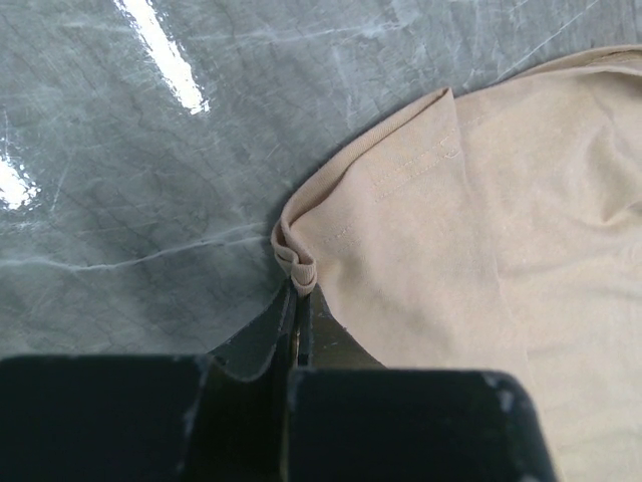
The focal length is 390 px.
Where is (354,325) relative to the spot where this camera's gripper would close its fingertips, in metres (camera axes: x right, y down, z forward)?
(0.022, 0.020, 0.031)

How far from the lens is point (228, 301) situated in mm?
150

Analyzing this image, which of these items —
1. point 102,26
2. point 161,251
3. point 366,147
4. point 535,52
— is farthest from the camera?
point 535,52

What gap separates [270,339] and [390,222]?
97 mm

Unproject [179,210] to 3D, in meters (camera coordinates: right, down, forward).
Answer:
(-0.047, -0.011, 0.132)

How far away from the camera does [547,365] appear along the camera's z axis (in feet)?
0.89

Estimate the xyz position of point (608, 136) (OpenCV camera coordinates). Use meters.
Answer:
(0.162, -0.060, 0.217)

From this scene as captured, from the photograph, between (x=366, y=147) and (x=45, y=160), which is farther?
(x=366, y=147)

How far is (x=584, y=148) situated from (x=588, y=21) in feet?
0.20

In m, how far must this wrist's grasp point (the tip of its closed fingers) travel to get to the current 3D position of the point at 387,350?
0.07

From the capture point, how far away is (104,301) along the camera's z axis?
0.427 ft

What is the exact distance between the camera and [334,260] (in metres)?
0.16

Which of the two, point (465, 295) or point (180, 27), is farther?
point (465, 295)

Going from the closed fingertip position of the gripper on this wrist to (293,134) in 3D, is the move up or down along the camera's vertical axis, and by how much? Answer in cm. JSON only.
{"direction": "up", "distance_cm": 5.7}

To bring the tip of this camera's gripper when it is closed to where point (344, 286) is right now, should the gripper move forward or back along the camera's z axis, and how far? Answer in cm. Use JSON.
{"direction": "forward", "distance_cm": 2.1}

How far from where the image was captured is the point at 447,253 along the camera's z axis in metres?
0.19

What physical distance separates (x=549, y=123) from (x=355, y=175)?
11.5cm

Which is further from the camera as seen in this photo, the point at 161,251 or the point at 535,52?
the point at 535,52

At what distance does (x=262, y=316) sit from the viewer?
106mm

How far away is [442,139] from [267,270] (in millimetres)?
93

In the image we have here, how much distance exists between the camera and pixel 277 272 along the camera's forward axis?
15.6cm

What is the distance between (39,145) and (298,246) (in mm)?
87

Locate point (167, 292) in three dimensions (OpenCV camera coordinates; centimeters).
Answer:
(-5.4, 1.7, 13.9)

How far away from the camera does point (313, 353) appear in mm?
81

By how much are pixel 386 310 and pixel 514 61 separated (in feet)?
0.43

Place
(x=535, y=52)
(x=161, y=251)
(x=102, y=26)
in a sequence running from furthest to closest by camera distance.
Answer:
(x=535, y=52) → (x=161, y=251) → (x=102, y=26)

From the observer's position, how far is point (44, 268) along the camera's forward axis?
11.9 centimetres
